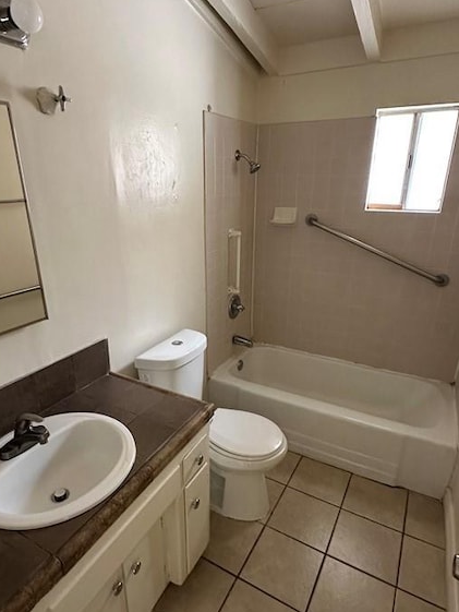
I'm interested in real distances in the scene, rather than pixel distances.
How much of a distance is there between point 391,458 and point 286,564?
810 millimetres

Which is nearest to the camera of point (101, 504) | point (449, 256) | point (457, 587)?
point (101, 504)

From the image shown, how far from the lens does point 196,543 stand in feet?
4.57

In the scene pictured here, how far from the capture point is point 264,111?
8.14ft

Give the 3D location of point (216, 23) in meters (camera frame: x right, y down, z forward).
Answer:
(-0.07, -1.37, 1.83)

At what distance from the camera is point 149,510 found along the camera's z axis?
1011 millimetres

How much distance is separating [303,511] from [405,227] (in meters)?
1.75

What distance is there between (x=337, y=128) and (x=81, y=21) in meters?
1.63

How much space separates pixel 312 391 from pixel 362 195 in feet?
4.62

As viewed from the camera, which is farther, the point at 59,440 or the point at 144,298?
the point at 144,298

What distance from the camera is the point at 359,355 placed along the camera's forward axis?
8.49 ft

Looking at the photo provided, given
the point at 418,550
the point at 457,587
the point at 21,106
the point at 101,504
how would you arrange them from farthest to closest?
the point at 418,550
the point at 457,587
the point at 21,106
the point at 101,504

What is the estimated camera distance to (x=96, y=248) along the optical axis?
4.39ft

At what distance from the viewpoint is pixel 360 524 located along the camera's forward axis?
1712 mm

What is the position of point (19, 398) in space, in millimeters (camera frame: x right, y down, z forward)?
(-671, 298, 1106)

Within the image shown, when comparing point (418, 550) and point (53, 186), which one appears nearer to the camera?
point (53, 186)

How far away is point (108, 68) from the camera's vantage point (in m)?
1.29

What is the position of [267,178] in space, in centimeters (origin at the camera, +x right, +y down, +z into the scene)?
(26, -88, 257)

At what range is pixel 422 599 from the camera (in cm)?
139

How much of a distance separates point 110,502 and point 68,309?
2.23ft

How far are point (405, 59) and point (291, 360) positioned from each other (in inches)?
77.2

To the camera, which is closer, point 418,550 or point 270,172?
point 418,550

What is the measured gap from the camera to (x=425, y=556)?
1563 mm
